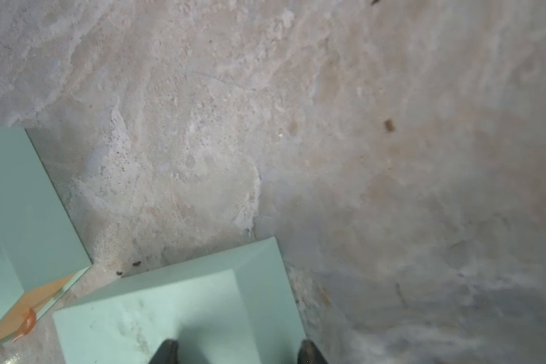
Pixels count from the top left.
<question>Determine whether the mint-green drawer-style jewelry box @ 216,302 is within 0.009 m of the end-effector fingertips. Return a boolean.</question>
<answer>False</answer>
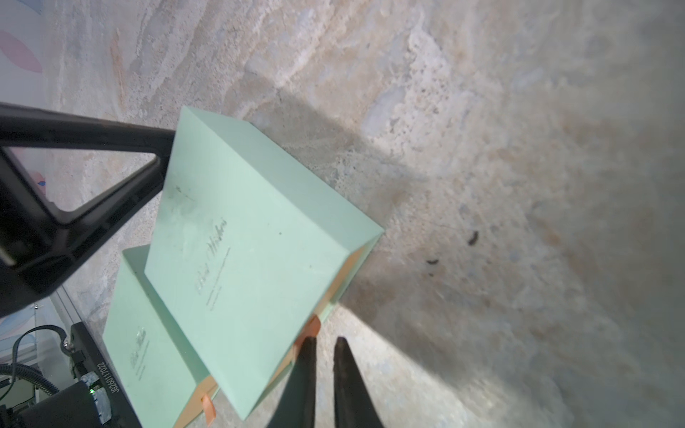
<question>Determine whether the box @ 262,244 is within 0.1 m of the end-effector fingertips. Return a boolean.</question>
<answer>True</answer>
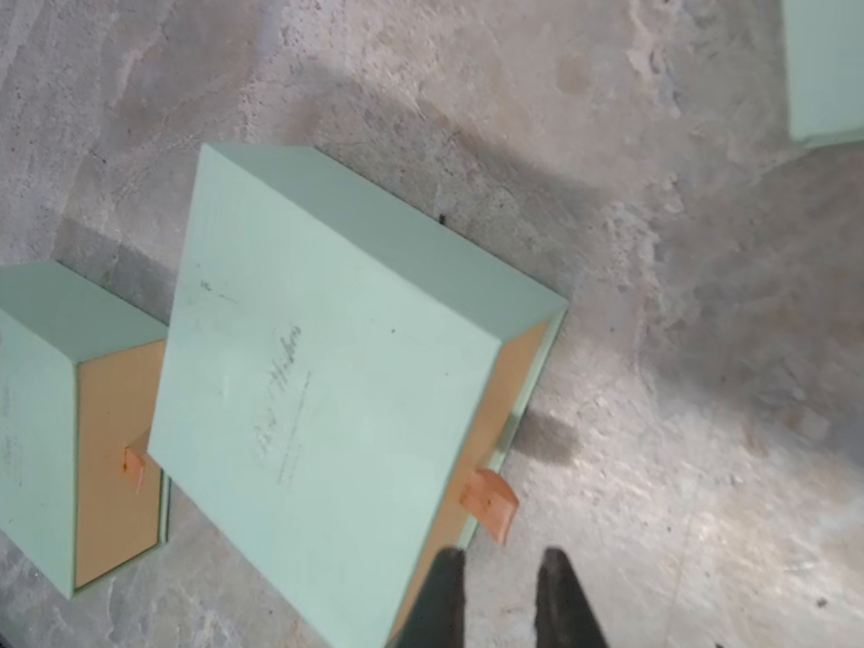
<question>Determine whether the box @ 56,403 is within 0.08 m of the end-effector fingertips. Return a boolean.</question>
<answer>False</answer>
